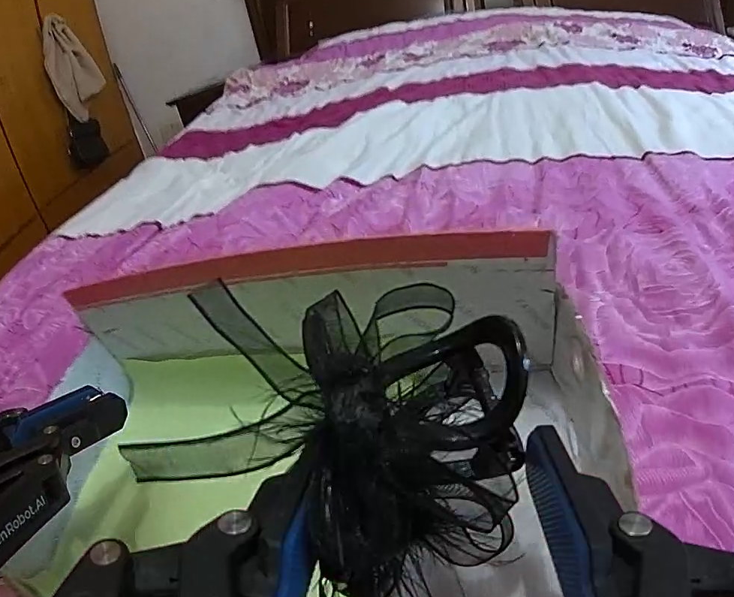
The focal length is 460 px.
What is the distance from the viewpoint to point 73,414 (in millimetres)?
172

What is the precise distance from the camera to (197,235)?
40.6cm

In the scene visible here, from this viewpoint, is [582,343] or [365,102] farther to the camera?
[365,102]

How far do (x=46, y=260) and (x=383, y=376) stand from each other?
0.645m

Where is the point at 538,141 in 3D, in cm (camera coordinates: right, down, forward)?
(17.4, -16.6, 43.7)

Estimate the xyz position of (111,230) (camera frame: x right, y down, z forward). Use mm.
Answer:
(-357, -95, 565)

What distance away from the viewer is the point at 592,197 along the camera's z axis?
318 millimetres

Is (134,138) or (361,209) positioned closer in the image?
(361,209)

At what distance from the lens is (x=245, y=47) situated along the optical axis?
1816mm

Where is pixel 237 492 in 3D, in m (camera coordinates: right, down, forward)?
(-0.065, 0.091, 0.203)

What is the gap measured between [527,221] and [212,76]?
209.1 cm

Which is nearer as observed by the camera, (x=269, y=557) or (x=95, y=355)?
(x=269, y=557)

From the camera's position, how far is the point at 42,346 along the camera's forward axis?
345 mm

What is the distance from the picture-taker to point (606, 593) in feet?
0.175

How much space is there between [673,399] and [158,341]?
10.73 inches

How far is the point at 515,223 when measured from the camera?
30.8 cm

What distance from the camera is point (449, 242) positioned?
166 mm

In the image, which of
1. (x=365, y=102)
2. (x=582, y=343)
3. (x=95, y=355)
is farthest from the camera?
(x=365, y=102)

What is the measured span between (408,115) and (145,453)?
1.713 feet

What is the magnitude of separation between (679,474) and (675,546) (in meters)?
0.113

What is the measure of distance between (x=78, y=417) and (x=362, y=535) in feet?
0.493

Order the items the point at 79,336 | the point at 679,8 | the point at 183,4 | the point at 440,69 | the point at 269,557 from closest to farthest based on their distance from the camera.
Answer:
the point at 269,557, the point at 79,336, the point at 440,69, the point at 679,8, the point at 183,4

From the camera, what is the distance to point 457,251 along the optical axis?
168 millimetres
